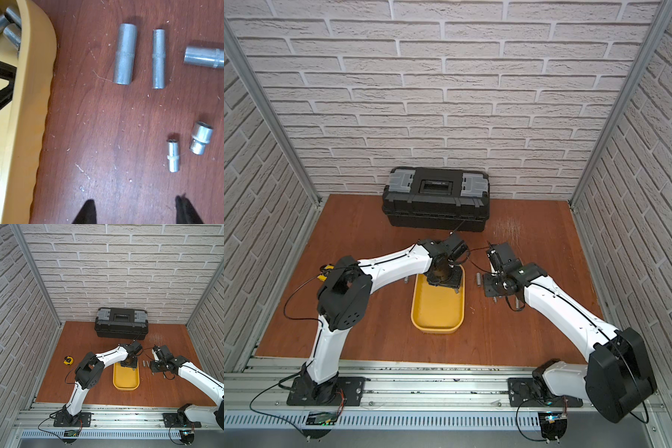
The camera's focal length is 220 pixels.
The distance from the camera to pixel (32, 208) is 9.0 in.
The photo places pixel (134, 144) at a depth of 7.8 in.
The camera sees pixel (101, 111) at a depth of 8.0 in.
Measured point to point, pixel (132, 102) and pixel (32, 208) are 5.3 in apart.
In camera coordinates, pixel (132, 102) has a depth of 7.7 in.
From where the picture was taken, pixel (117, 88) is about 7.8 in away.
